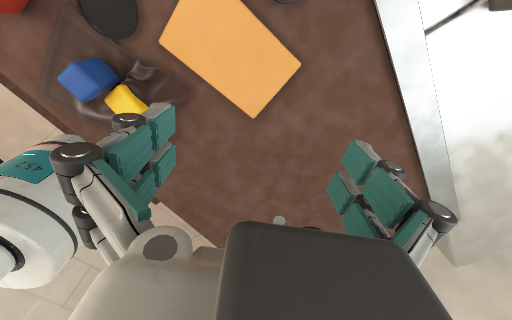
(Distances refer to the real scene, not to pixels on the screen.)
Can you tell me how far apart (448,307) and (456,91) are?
1.117 meters

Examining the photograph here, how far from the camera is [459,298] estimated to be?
962mm

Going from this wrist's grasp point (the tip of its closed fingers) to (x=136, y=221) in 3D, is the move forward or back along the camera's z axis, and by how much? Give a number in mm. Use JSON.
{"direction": "back", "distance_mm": 89}

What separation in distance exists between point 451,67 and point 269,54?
0.346m

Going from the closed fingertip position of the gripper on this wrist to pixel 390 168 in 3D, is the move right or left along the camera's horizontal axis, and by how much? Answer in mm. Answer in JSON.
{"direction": "right", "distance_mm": 72}

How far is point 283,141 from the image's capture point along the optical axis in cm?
47.0

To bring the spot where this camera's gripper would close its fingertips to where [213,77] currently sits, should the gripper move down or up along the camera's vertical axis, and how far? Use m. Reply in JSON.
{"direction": "up", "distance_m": 0.150}

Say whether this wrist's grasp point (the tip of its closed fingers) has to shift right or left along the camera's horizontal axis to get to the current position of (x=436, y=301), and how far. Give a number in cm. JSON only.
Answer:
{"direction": "right", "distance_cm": 2.2}

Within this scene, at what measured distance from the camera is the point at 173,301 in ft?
0.130

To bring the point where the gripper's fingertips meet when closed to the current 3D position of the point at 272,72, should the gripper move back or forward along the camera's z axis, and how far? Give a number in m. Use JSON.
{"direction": "forward", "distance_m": 0.232}

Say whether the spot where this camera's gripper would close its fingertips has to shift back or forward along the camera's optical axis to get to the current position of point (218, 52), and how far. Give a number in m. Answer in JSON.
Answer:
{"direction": "forward", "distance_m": 0.214}

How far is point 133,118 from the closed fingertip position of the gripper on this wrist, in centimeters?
8.1

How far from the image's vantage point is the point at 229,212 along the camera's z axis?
0.592 meters

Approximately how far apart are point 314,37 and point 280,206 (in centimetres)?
41.2

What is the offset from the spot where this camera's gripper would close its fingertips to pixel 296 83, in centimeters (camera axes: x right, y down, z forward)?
(7.7, -14.5, 25.2)

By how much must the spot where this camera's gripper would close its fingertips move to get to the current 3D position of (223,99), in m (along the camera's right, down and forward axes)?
(-0.069, -0.118, 0.269)

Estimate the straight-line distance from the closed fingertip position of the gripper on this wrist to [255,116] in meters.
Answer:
0.292

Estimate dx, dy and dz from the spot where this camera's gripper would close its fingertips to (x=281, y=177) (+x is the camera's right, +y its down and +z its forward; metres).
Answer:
(0.063, 0.050, 0.375)

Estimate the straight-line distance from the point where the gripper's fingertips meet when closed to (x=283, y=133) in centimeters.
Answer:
31.9

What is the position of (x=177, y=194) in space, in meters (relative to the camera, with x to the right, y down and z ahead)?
(-0.213, 0.094, 0.556)
